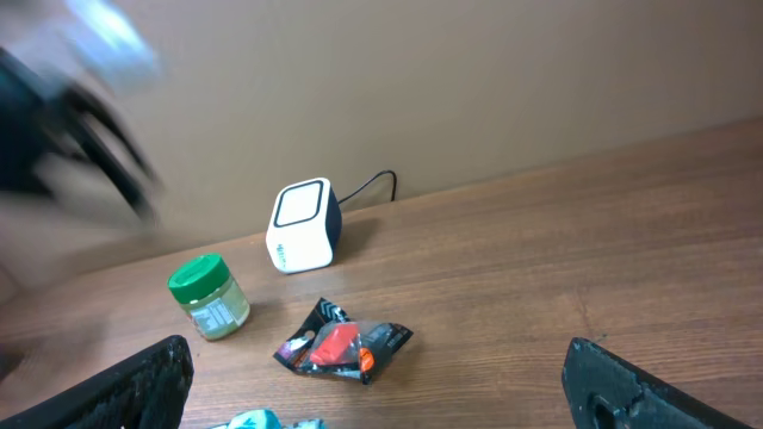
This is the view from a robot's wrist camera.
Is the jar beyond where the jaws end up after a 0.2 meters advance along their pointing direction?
Yes
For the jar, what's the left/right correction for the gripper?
0.195 meters left
